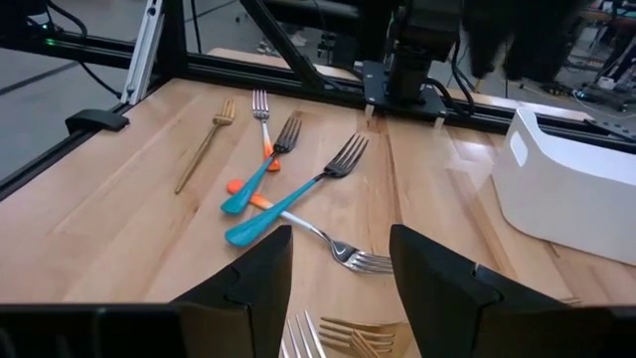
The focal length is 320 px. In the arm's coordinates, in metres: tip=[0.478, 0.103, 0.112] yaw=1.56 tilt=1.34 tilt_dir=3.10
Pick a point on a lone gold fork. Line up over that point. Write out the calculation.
Lone gold fork: at (204, 144)
Spot straight below the gripper: below the image
Error right in the image ~ -0.121 m
Error up in the image ~ 0.235 m
Image right, in the arm's axes = (cos(yaw), sin(yaw)) = (cos(1.56), sin(1.56)) = (0.011, 1.000)
Image up, in the arm's axes = (-sin(yaw), cos(yaw)) = (-1.000, 0.011)
Move = error right * image right + error up * image up = -0.121 * (0.011, 1.000) + 0.235 * (-1.000, 0.011) = (-0.236, -0.118) m
Target = tip + move = (0.478, 0.103) + (-0.236, -0.118) = (0.242, -0.015) m
Length of the move = sqrt((-0.236)**2 + (-0.118)**2) = 0.264 m
Lined up already (within 0.02 m)? 0.264 >= 0.02, so no
